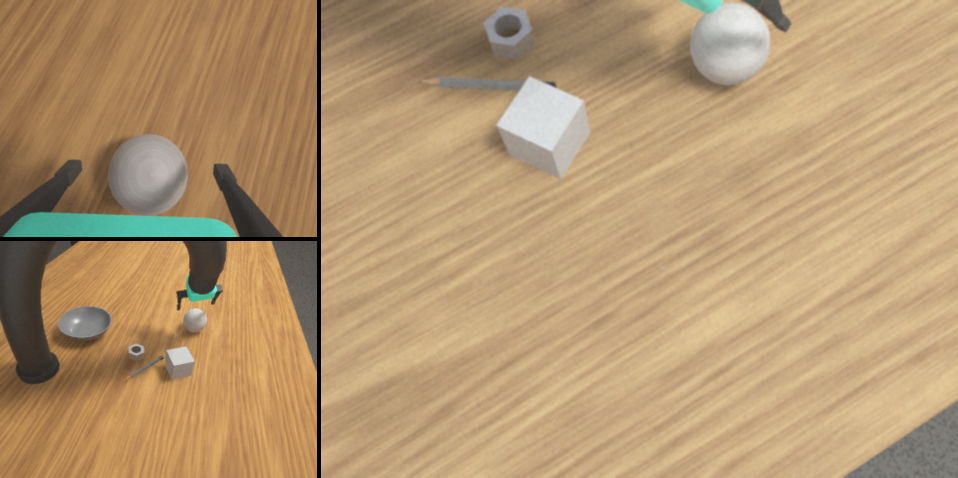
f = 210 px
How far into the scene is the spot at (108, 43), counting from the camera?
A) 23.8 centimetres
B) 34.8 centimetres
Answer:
A
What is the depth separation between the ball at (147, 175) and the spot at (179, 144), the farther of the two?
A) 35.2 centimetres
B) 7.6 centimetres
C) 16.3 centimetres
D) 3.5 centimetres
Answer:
B
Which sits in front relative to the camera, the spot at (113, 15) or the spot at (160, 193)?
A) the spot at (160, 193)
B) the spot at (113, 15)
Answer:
A
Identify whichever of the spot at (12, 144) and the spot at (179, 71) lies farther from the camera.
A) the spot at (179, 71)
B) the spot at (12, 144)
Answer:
A
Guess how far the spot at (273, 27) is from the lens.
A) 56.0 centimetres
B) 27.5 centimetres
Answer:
B
